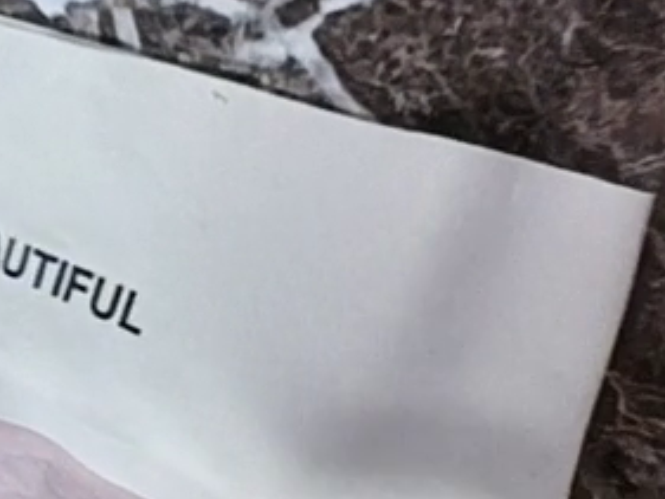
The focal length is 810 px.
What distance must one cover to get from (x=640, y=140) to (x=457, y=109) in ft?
0.091

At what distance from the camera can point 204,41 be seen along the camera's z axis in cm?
12.7

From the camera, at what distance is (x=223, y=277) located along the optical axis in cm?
13.2

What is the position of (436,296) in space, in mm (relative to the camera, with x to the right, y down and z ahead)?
(16, 7, 123)

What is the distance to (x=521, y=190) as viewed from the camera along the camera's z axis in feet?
0.386

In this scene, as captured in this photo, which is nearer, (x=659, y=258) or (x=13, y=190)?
(x=659, y=258)

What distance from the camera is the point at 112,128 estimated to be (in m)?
0.133

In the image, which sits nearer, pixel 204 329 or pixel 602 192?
pixel 602 192

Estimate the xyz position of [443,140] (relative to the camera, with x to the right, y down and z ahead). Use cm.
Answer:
(1.7, -1.6, 12.0)

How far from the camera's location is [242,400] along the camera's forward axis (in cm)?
13.3

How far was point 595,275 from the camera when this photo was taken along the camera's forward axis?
116 mm

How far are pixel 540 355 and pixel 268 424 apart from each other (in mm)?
45

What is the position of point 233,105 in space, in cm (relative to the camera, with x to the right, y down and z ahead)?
(-1.6, -2.3, 12.7)

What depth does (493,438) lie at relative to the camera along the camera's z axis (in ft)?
0.401

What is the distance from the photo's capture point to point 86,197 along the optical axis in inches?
5.37

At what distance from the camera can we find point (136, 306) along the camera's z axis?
13.7 cm

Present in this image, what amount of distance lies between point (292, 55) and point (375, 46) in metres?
0.013

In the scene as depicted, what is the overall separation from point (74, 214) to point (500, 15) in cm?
7.9

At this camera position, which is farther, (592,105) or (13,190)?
(13,190)

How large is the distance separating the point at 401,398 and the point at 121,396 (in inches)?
2.00

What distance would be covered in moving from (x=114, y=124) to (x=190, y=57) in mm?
18
